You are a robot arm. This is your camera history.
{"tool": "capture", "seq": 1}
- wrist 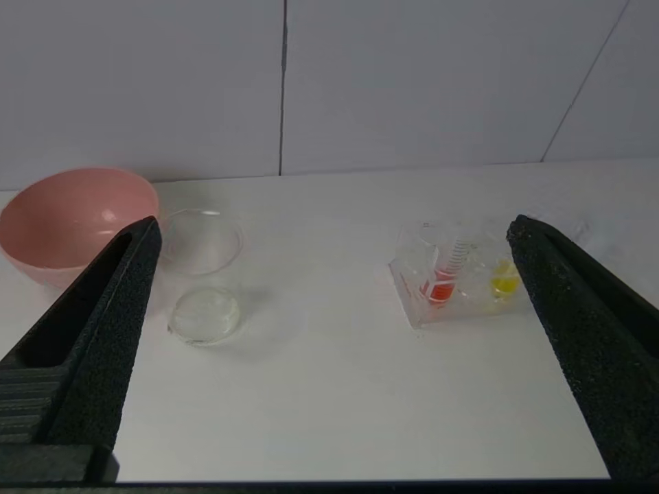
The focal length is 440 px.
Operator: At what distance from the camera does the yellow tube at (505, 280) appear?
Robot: 0.485 m.
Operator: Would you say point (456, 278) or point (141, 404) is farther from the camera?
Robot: Point (456, 278).
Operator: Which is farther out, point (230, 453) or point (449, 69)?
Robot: Point (449, 69).
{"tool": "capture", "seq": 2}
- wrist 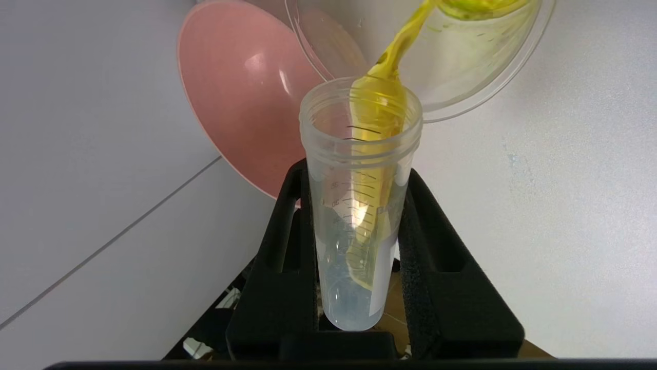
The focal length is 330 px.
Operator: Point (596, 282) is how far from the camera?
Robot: 0.244 m.
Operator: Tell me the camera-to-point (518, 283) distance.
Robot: 0.290 m.
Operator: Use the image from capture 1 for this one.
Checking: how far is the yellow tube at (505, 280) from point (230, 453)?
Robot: 0.326 m.
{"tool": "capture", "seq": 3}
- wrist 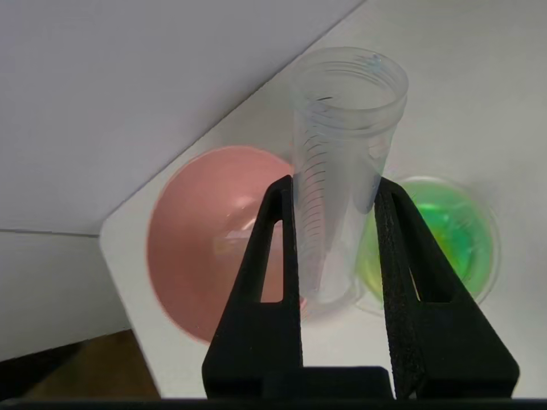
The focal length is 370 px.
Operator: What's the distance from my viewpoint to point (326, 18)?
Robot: 0.336 m.
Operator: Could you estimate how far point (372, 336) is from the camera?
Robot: 0.306 m.
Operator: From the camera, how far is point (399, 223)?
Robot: 0.104 m.
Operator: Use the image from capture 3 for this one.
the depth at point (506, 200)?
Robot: 0.275 m.
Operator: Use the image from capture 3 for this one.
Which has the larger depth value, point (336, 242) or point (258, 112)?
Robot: Point (258, 112).
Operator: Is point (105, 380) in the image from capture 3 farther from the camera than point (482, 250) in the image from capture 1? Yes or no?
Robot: Yes.
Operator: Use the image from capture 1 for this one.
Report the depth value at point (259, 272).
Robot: 0.493 m.
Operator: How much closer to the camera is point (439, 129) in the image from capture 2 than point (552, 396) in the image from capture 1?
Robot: 0.182 m.
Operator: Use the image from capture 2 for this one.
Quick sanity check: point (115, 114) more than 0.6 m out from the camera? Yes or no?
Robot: No.
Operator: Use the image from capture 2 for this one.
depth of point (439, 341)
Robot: 0.065 m.
